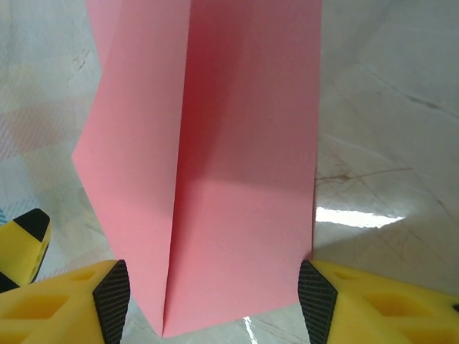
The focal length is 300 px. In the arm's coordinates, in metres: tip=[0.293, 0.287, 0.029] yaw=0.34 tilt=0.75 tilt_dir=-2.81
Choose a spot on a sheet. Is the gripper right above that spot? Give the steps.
Sheet: pixel (213, 168)
Spot straight below the gripper: (249, 244)
Error right in the picture ≈ -0.016 m
Error up in the picture ≈ 0.024 m
Picture right, in the arm's axes = (cos(yaw), sin(yaw)) = (cos(0.34), sin(0.34)) = (0.943, 0.333)
Picture up, in the arm's axes = (-sin(yaw), cos(yaw)) = (-0.333, 0.943)
Move = error right × picture right + error up × picture up = -0.016 × (0.943, 0.333) + 0.024 × (-0.333, 0.943) = (-0.023, 0.017) m
Goal = tip + move = (0.293, 0.287) + (-0.023, 0.017) = (0.270, 0.304) m
Length of the move = √((-0.023)² + 0.017²) = 0.029 m
Lined up (within 0.02 m)? 0.029 ≥ 0.02, so no
